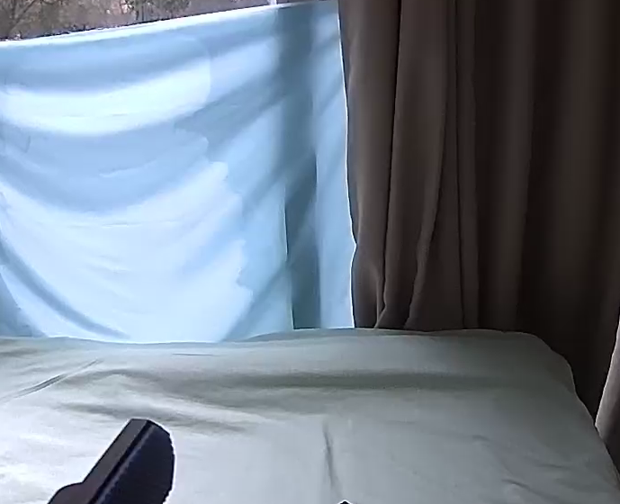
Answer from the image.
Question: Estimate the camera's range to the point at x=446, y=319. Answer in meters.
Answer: 0.996 m or so.

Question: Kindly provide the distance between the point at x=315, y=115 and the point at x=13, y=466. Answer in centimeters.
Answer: roughly 83.9 cm

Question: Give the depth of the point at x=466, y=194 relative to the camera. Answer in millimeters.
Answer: That's 914 mm.

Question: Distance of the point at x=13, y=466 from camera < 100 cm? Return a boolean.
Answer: true

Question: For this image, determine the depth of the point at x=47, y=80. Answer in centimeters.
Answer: The depth is 106.2 cm.

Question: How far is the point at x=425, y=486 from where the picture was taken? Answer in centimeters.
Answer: Roughly 67.3 cm from the viewpoint.

